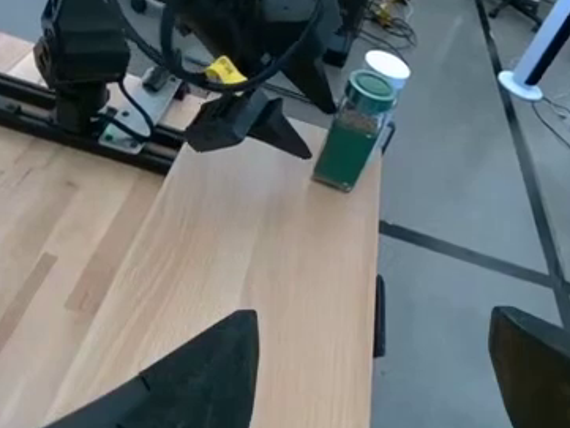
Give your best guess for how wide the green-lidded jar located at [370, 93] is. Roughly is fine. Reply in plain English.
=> About 4 cm.
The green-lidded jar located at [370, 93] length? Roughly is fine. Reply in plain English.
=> close to 11 cm
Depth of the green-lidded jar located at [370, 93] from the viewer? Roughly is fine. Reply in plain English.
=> 44 cm.
